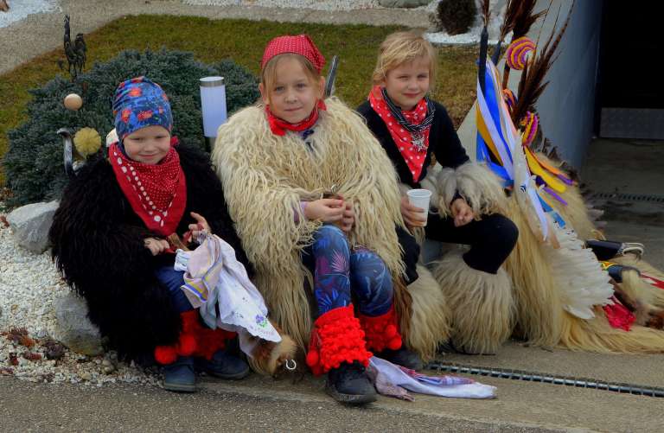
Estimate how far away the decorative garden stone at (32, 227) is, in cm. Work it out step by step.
Edge pixels: (5, 217), (53, 217)
Physical size ≈ 25.0 cm
Size in pixels = 53 − 5 = 48 px
Focal length ≈ 790 px
Depth = focal length × physical size / size in pixels = 790 × 25.0 / 48 = 411.5 cm
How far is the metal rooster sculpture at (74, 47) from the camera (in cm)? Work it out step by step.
Edge pixels: (69, 15), (73, 79)
Physical size ≈ 35.0 cm
Size in pixels = √((73 − 69)² + (79 − 15)²) = 64 px
Depth = focal length × physical size / size in pixels = 790 × 35.0 / 64 = 432.0 cm
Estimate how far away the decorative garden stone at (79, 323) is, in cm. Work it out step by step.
Edge pixels: (64, 292), (95, 355)
Physical size ≈ 29.7 cm
Size in pixels = √((95 − 64)² + (355 − 292)²) = 70 px
Depth = focal length × physical size / size in pixels = 790 × 29.7 / 70 = 335.2 cm
